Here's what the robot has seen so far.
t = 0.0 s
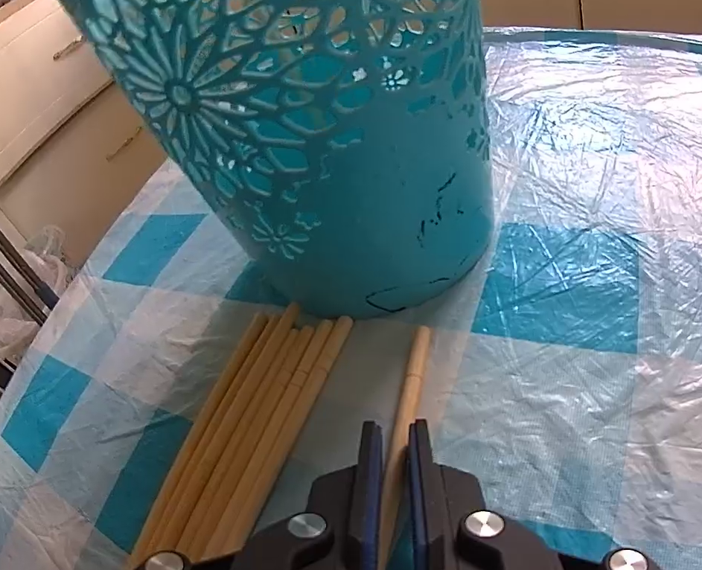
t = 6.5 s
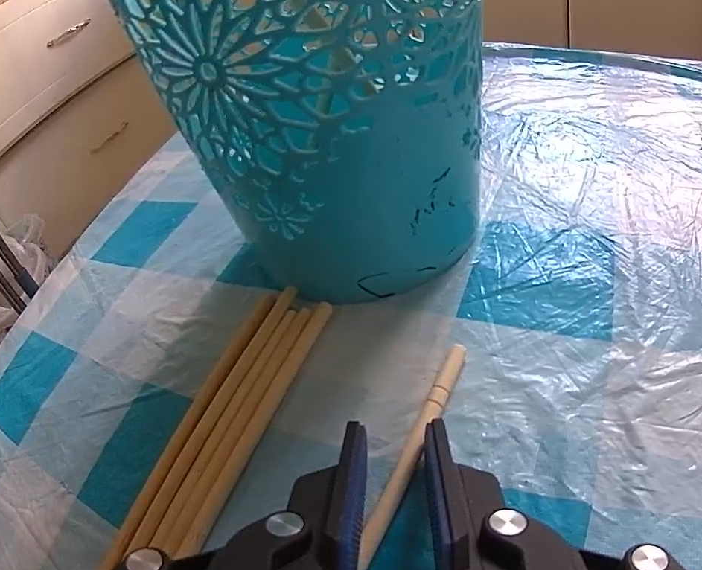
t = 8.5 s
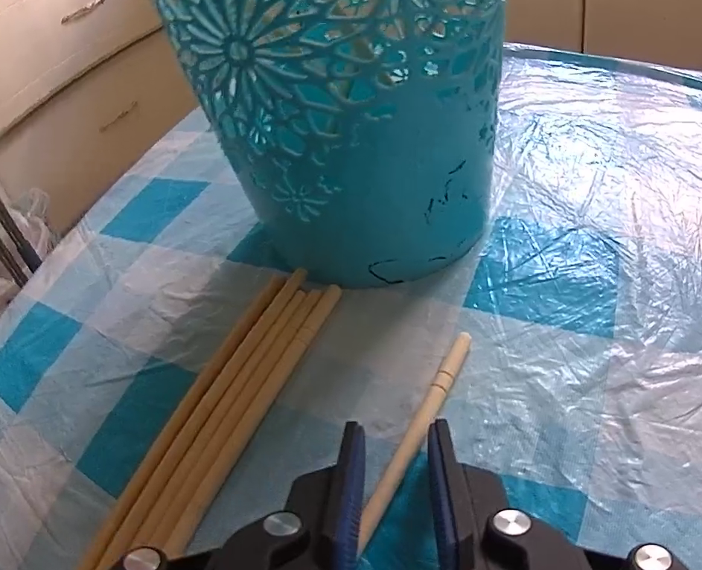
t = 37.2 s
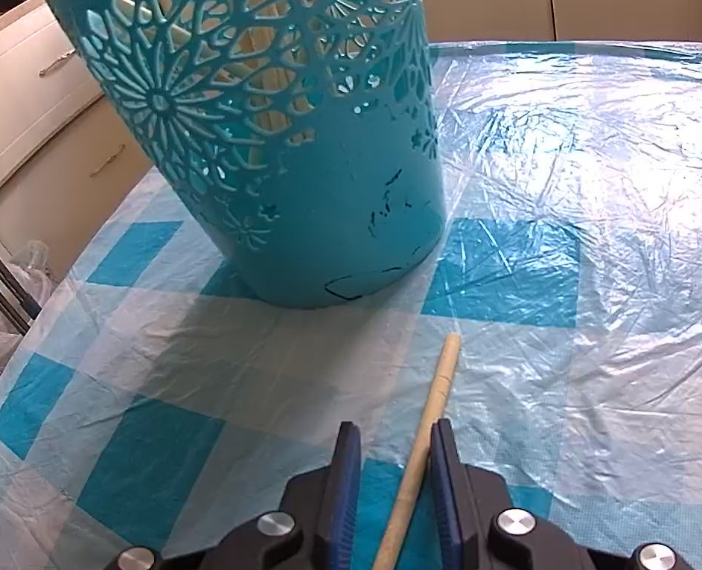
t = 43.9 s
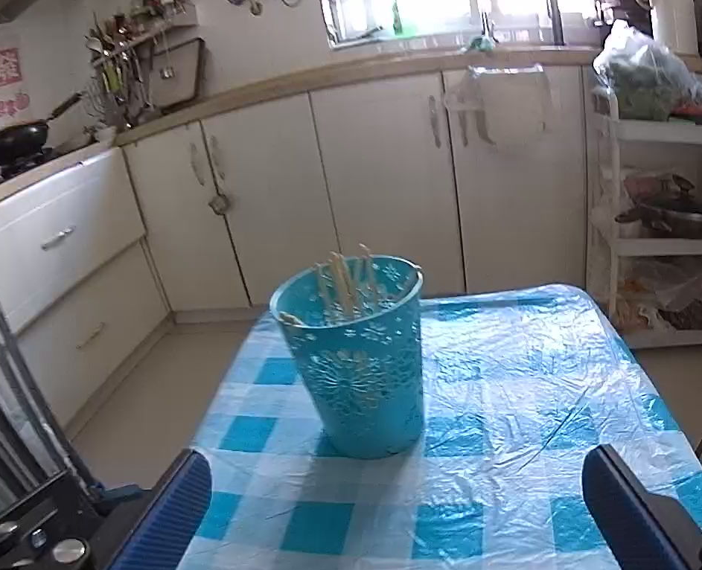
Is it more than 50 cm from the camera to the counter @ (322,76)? yes
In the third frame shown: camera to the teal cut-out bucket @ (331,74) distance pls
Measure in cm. 11.1 cm from the camera.
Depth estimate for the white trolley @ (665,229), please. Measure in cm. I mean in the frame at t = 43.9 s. It's roughly 88.1 cm from the lens.
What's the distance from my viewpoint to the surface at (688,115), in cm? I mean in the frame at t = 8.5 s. It's about 23.0 cm away.
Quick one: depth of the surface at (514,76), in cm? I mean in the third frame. Looks like 29.4 cm.
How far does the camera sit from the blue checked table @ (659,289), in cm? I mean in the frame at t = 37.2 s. I'd say 13.6 cm.
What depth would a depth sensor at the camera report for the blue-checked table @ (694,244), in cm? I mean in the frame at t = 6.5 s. Roughly 15.1 cm from the viewpoint.
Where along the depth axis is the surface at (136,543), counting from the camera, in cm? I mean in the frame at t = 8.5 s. Estimated at 11.5 cm.
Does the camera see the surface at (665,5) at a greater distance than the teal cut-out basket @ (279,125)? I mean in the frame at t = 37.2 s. yes
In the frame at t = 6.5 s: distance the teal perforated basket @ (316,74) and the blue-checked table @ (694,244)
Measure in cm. Roughly 16.1 cm in a straight line.
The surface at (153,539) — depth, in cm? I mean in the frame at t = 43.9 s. Around 8.2 cm.
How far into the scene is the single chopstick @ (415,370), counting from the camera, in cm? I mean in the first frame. It's 13.9 cm away.
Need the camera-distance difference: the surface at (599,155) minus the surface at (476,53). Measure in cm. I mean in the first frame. 6.5 cm, approximately.
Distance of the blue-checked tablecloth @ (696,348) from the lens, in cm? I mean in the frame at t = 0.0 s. 11.1 cm, roughly.
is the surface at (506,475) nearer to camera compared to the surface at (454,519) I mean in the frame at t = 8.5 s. no
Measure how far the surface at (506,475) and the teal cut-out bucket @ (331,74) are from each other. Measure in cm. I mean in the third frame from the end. Looks like 11.8 cm.
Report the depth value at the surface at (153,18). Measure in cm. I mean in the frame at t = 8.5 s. 106.5 cm from the camera.
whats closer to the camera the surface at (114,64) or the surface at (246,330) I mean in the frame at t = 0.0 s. The closer one is the surface at (114,64).
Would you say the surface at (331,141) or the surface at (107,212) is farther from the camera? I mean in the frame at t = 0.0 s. The more distant is the surface at (107,212).
